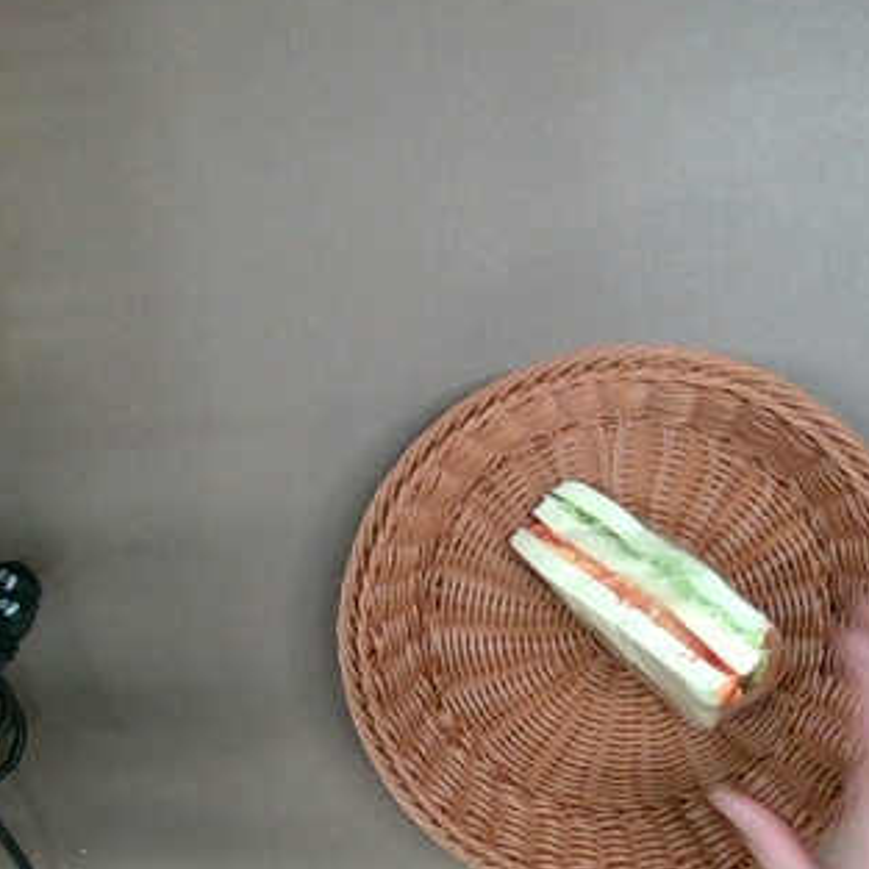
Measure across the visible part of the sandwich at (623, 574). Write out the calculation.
Actual span ≈ 14.4 cm
Edge pixels: (541, 501), (756, 694)
Span in pixels = √((756 − 541)² + (694 − 501)²) = 289 px
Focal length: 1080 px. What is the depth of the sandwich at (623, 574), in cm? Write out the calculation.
Distance from the camera = focal length × actual span / span in pixels = 1080 × 14.4 / 289 = 53.8 cm
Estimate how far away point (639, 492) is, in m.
0.565
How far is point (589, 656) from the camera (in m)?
0.580
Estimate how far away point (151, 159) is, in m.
0.560
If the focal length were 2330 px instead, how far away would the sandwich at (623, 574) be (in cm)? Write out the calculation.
Distance from the camera = focal length × actual span / span in pixels = 2330 × 14.4 / 289 = 116.1 cm
